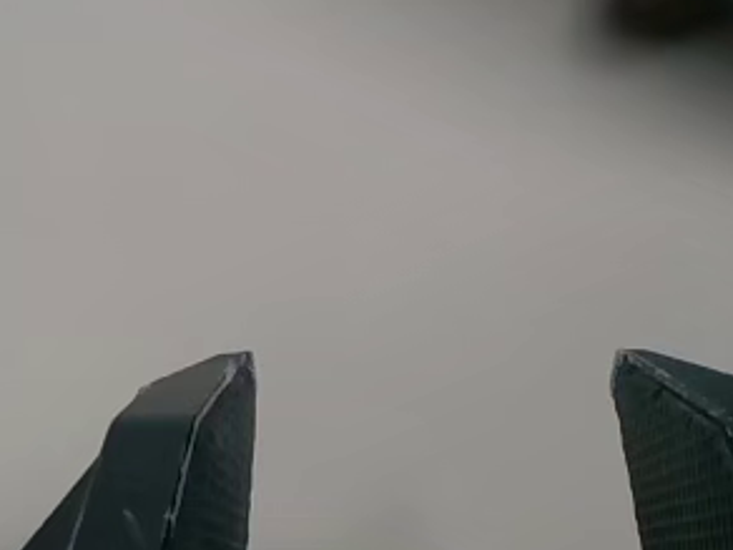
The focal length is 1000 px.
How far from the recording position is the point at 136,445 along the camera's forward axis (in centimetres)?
7.5

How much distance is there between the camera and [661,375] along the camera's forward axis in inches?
3.59

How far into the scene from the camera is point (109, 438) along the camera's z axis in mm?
77

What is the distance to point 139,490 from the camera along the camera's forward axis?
0.071m
